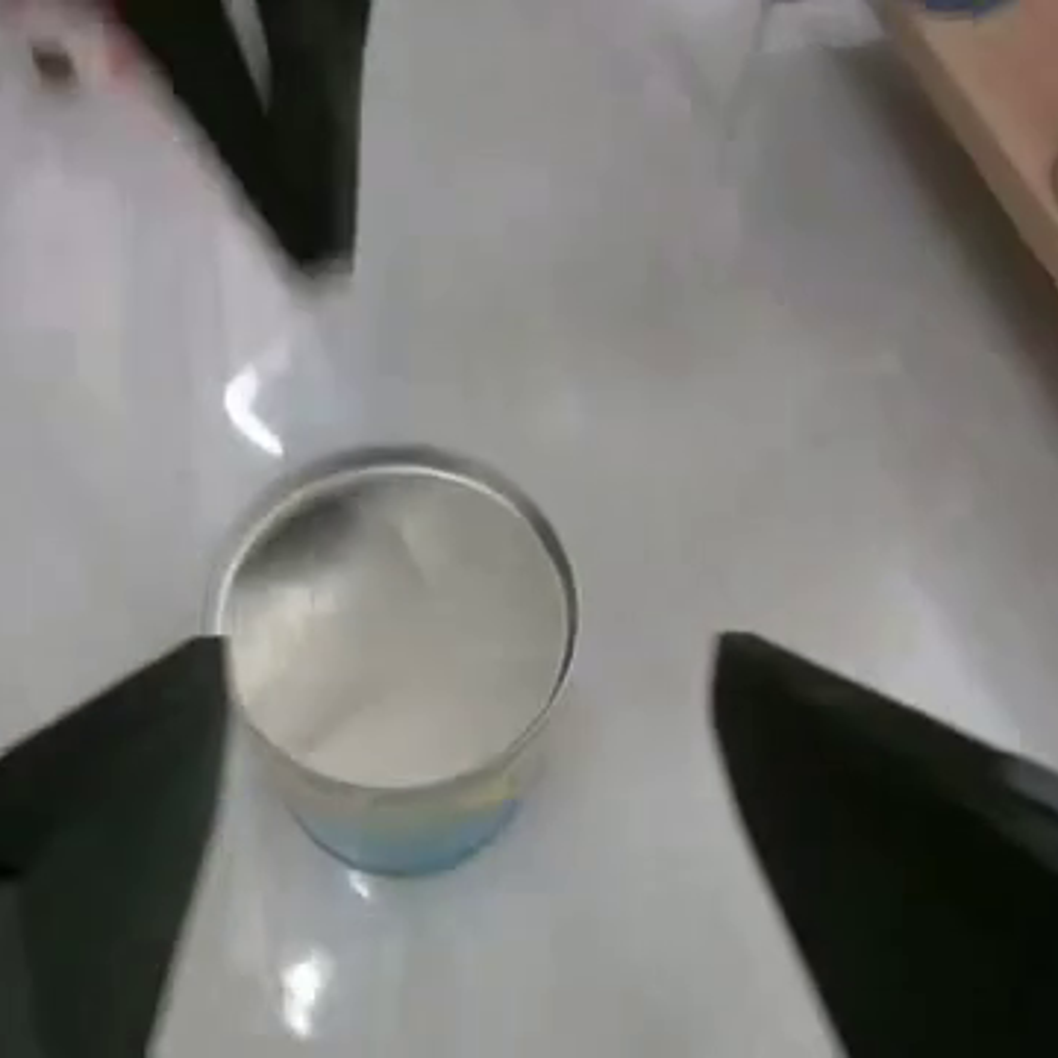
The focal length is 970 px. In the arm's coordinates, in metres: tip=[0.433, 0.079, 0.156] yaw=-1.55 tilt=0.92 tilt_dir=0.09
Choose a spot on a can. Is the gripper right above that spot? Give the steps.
Can: pixel (398, 589)
Spot straight below the gripper: (507, 931)
Error right in the image ~ -0.017 m
Error up in the image ~ 0.042 m
Image right, in the arm's axes = (cos(yaw), sin(yaw)) = (cos(-1.55), sin(-1.55)) = (0.021, -1.000)
Image up, in the arm's axes = (-sin(yaw), cos(yaw)) = (1.000, 0.021)
Move = error right * image right + error up * image up = -0.017 * (0.021, -1.000) + 0.042 * (1.000, 0.021) = (0.042, 0.018) m
Target = tip + move = (0.433, 0.079) + (0.042, 0.018) = (0.475, 0.097) m
Length of the move = sqrt(0.042**2 + 0.018**2) = 0.046 m
Lined up (within 0.02 m)? 0.046 >= 0.02, so no
